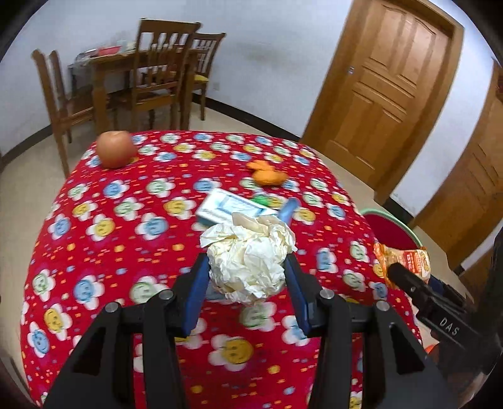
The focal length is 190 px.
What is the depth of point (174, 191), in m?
0.268
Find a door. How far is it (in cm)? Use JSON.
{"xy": [387, 85], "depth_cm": 110.2}
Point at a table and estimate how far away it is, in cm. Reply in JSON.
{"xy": [94, 239], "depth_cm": 17.9}
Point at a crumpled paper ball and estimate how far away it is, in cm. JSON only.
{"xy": [250, 261], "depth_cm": 10.0}
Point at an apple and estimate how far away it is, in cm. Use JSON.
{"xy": [115, 149], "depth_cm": 25.0}
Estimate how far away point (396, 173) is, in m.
1.281
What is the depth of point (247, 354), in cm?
14.2
